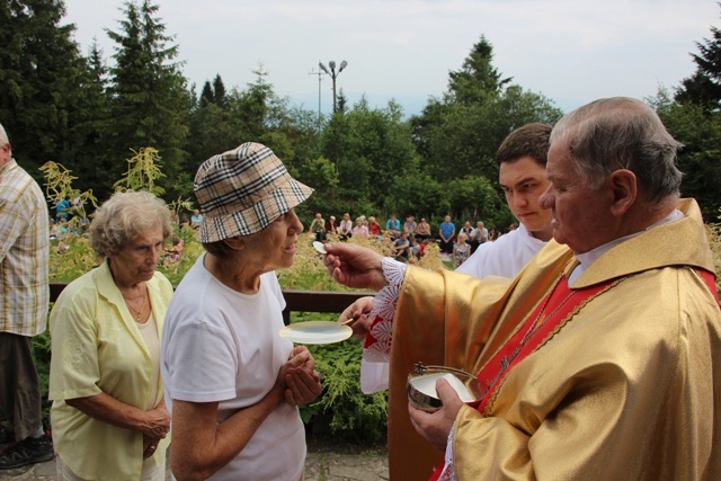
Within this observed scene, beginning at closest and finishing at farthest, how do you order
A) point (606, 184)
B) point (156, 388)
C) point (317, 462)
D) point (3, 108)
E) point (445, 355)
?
point (606, 184), point (445, 355), point (156, 388), point (317, 462), point (3, 108)

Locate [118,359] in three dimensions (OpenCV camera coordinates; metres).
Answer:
(-1.07, 0.53, 2.56)

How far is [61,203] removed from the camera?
18.4ft

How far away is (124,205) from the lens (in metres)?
2.75

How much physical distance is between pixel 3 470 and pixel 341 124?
1311 inches

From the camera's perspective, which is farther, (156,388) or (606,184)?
(156,388)

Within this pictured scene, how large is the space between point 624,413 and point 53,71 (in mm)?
42056

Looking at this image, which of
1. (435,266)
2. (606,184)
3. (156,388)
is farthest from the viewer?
(435,266)

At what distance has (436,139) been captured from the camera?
124 ft

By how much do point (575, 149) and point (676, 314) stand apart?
19.2 inches

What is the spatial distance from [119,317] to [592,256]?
2.04 m

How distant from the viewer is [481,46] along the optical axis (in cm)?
5406

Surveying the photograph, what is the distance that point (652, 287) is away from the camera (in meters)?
1.43

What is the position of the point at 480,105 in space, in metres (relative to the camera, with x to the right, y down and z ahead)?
(8.34, -9.40, 40.19)

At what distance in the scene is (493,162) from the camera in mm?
34406

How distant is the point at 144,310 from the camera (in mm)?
2805

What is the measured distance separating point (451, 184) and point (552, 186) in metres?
29.9

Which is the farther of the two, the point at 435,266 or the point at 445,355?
the point at 435,266

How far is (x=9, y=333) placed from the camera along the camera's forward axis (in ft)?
12.7

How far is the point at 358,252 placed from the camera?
2.48 meters

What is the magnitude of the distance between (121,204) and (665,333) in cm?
237

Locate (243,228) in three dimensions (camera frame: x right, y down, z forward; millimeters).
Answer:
(-377, -40, 1870)

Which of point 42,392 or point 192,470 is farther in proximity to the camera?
point 42,392
